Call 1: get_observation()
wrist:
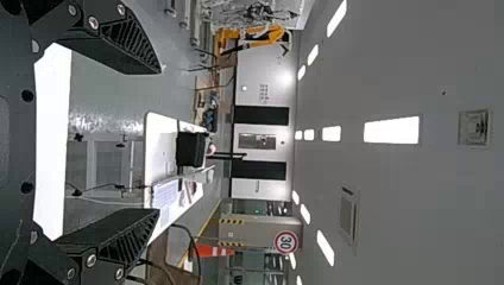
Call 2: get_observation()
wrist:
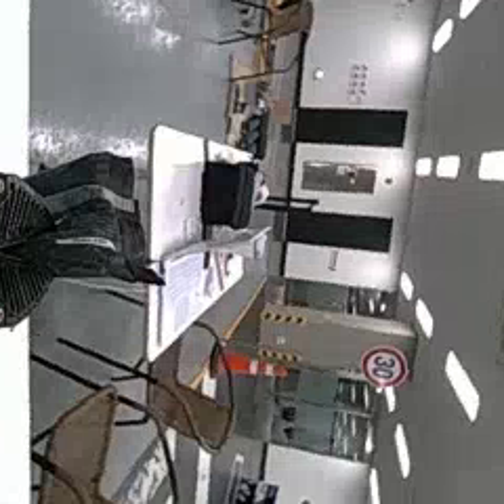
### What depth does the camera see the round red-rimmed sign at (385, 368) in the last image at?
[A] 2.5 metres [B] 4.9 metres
B

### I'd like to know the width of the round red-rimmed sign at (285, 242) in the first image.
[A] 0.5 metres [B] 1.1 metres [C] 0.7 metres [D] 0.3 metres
A

